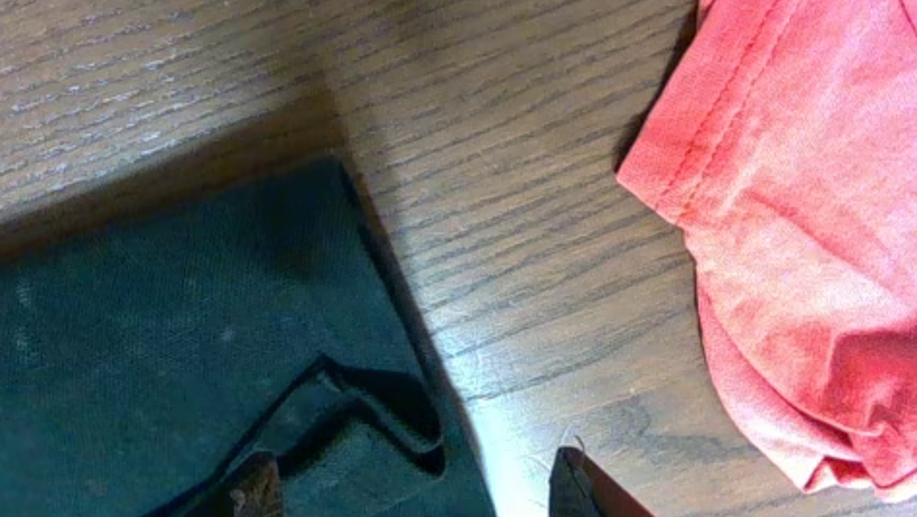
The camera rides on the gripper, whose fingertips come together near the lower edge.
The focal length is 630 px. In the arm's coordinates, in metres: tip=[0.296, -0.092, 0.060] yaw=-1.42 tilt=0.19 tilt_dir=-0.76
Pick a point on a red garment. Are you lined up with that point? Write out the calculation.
Red garment: at (832, 157)
Going straight down, the gripper lands at: (371, 320)
Offset right in the picture ~ 0.119 m
Offset up in the picture ~ 0.042 m
Picture right, in the arm's axes = (cos(yaw), sin(yaw)) = (cos(-1.42), sin(-1.42)) = (0.150, -0.989)
Picture up, in the arm's axes = (-sin(yaw), cos(yaw)) = (0.989, 0.150)
Move = offset right * picture right + offset up * picture up = 0.119 * (0.150, -0.989) + 0.042 * (0.989, 0.150) = (0.059, -0.111) m
New position = tip + move = (0.296, -0.092) + (0.059, -0.111) = (0.355, -0.203) m
Length of the move = sqrt(0.059**2 + (-0.111)**2) = 0.126 m
Lined up (within 0.02 m)? 0.126 >= 0.02, so no
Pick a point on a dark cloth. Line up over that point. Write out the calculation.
Dark cloth: at (41, 390)
Going straight down, the gripper lands at: (371, 320)
Offset right in the picture ~ -0.084 m
Offset up in the picture ~ -0.016 m
Picture right, in the arm's axes = (cos(yaw), sin(yaw)) = (cos(-1.42), sin(-1.42)) = (0.150, -0.989)
Picture up, in the arm's axes = (-sin(yaw), cos(yaw)) = (0.989, 0.150)
Move = offset right * picture right + offset up * picture up = -0.084 * (0.150, -0.989) + (-0.016) * (0.989, 0.150) = (-0.028, 0.081) m
New position = tip + move = (0.296, -0.092) + (-0.028, 0.081) = (0.268, -0.011) m
Length of the move = sqrt((-0.028)**2 + 0.081**2) = 0.086 m
Lined up before moving (within 0.02 m)? 0.086 >= 0.02, so no
